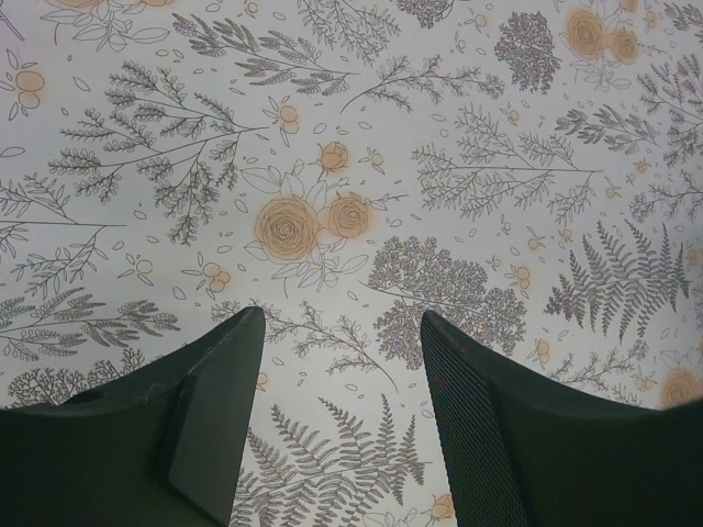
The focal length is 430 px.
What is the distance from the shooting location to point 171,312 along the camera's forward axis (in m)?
0.246

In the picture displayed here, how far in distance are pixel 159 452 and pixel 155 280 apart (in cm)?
19.1

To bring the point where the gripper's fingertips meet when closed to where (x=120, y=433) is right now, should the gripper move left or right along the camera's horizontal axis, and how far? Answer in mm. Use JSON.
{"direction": "left", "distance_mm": 29}

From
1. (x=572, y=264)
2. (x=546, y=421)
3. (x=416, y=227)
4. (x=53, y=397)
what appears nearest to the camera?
(x=546, y=421)

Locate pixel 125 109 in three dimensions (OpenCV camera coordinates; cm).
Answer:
(-12.2, -8.9, 23.9)

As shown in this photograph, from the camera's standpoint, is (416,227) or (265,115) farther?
(416,227)

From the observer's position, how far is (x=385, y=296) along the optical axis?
28.5 centimetres

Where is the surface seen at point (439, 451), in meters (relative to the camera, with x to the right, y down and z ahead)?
(0.067, 0.128, 0.297)

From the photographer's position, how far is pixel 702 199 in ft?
1.236

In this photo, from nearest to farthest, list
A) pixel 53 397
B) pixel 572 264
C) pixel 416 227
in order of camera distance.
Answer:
pixel 53 397 < pixel 416 227 < pixel 572 264

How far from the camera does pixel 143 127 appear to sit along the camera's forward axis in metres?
0.242

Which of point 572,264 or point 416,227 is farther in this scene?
point 572,264

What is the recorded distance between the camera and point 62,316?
0.752 feet

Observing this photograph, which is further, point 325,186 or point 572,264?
point 572,264

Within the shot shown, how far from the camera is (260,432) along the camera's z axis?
26.1 centimetres

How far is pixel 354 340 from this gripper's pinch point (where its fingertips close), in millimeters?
133

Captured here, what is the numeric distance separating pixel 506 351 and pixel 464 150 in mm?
149

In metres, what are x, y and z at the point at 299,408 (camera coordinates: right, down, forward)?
(-0.027, 0.088, 0.268)

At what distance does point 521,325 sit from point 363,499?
6.51 inches

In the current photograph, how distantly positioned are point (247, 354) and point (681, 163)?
41.9cm

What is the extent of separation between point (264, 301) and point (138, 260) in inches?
2.92

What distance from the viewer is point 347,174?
0.912ft

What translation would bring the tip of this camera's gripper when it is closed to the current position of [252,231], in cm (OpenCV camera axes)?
(-5.3, -4.0, 11.0)

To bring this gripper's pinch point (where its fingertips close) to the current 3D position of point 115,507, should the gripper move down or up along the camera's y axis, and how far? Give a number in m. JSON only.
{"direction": "down", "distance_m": 0.017}

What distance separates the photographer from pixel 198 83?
251mm

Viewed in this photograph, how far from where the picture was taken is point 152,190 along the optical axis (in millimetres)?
243

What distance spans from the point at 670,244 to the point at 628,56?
0.161 m
